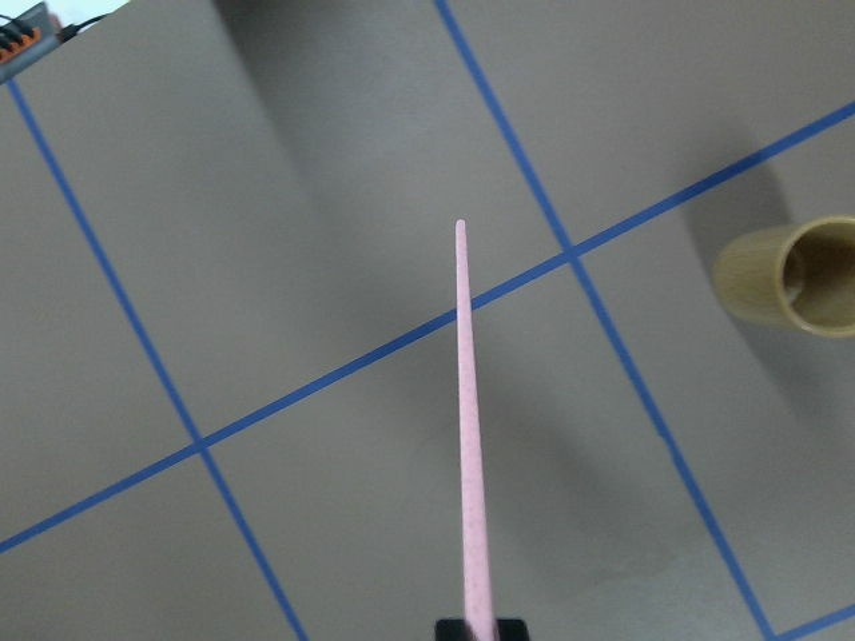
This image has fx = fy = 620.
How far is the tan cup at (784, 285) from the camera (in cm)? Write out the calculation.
Physical size ≈ 7.1 cm
Edge pixels: (784, 226), (784, 326)
Size in the image = 326 - 226 = 100 px
Distance from the camera = focal length * physical size / size in the image = 620 * 7.1 / 100 = 44.0 cm
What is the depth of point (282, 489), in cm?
59.9
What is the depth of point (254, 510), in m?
0.604
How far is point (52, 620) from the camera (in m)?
0.641
